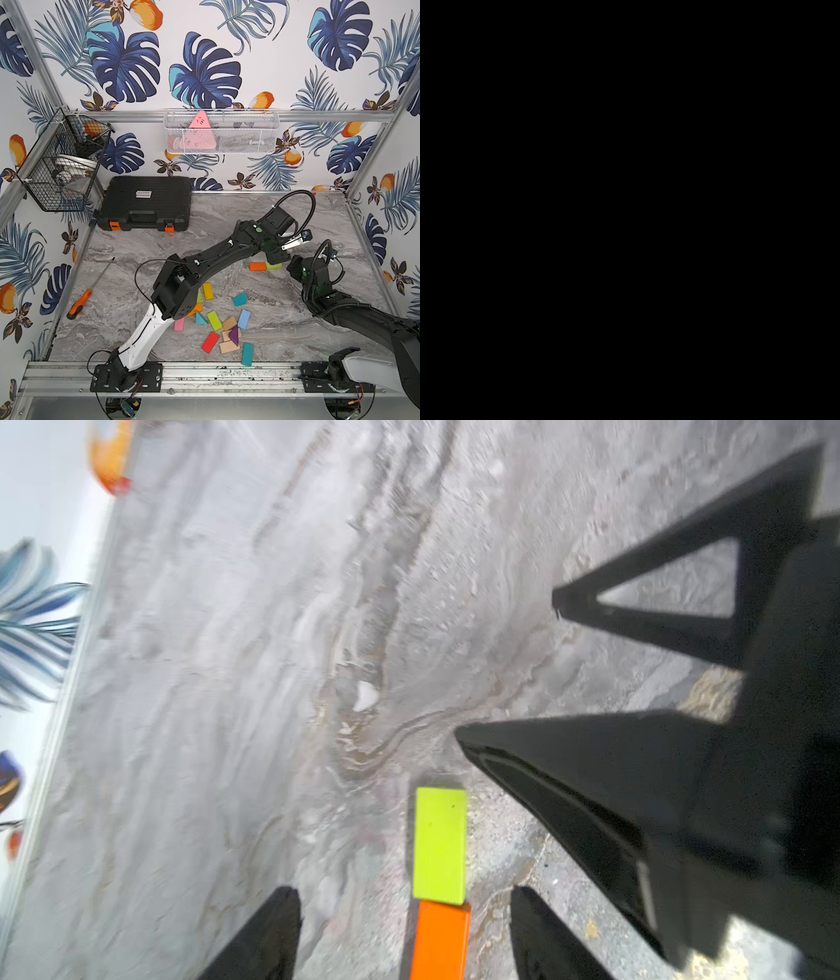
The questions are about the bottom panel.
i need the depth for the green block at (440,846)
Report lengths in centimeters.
20.0 cm
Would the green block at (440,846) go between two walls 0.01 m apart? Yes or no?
no
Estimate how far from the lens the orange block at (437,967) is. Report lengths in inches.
7.6 in
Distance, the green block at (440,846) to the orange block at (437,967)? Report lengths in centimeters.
6.2 cm
